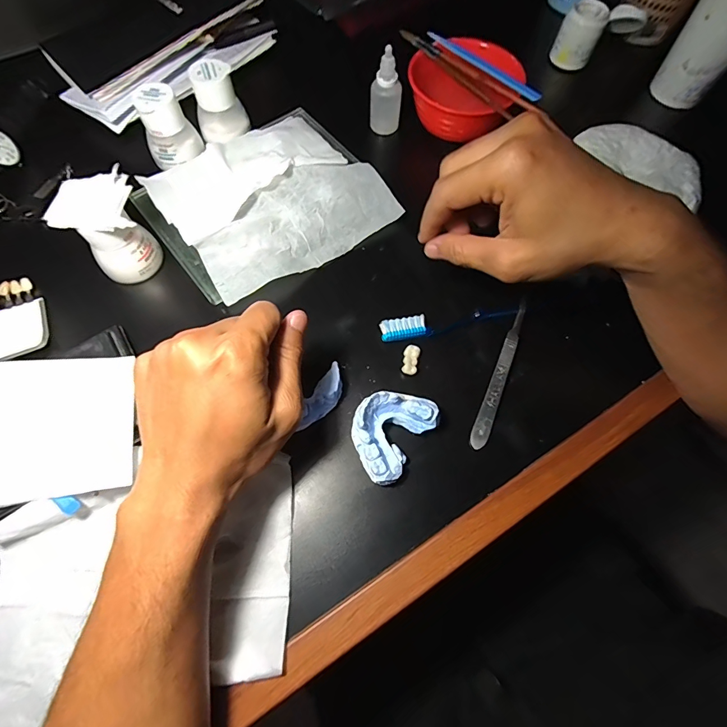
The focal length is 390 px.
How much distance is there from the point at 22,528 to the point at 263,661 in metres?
0.17

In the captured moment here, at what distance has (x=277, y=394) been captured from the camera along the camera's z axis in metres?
0.23

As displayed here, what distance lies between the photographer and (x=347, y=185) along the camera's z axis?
0.36 m

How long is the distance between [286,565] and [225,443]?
0.11 metres

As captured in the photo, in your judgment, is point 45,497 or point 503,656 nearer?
point 45,497

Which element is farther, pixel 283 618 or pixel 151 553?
pixel 283 618

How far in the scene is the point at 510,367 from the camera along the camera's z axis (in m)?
0.31

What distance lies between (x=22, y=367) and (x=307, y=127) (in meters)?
0.33

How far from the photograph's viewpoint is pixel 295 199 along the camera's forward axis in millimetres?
357

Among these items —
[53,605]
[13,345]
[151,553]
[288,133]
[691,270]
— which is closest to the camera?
[151,553]

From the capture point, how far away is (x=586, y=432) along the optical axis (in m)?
0.30

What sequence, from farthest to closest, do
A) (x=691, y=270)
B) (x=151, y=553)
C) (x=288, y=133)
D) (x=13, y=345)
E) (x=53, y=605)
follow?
(x=288, y=133) → (x=13, y=345) → (x=53, y=605) → (x=691, y=270) → (x=151, y=553)

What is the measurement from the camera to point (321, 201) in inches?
14.03

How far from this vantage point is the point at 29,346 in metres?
0.31

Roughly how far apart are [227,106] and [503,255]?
31.1 cm

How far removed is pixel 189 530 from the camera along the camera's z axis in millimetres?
199

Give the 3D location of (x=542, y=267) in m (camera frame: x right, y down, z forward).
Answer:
(0.108, -0.058, 0.236)

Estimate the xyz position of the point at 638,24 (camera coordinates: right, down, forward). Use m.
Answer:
(0.295, -0.363, 0.420)

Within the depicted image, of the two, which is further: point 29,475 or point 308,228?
point 308,228

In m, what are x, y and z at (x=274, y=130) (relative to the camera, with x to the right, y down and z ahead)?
(-0.088, -0.230, 0.386)

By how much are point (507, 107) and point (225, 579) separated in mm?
453

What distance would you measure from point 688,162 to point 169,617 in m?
0.52

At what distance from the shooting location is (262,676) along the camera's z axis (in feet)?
0.76
